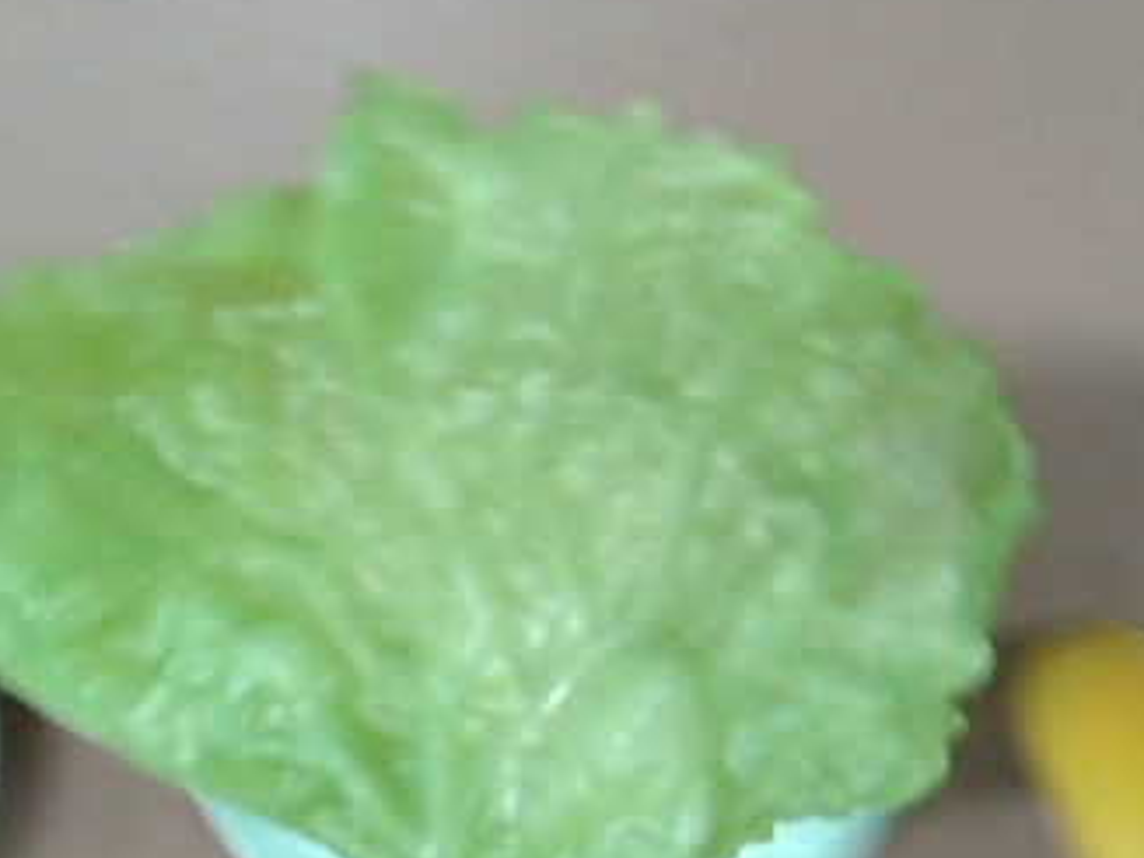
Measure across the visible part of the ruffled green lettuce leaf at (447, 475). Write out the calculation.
Real size ~ 9.0 cm
Edge pixels: (173, 231), (832, 817)
Size in pixels = sqrt((832 - 173)**2 + (817 - 231)**2) = 882 px
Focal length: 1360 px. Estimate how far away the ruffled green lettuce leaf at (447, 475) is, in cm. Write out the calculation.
Distance from the camera = focal length * real size / size in pixels = 1360 * 9.0 / 882 = 13.9 cm
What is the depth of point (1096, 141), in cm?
34.2
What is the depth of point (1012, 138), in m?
0.344
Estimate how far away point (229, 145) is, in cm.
36.7
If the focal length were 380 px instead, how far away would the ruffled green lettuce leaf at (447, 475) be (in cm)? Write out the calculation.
Distance from the camera = focal length * real size / size in pixels = 380 * 9.0 / 882 = 3.9 cm
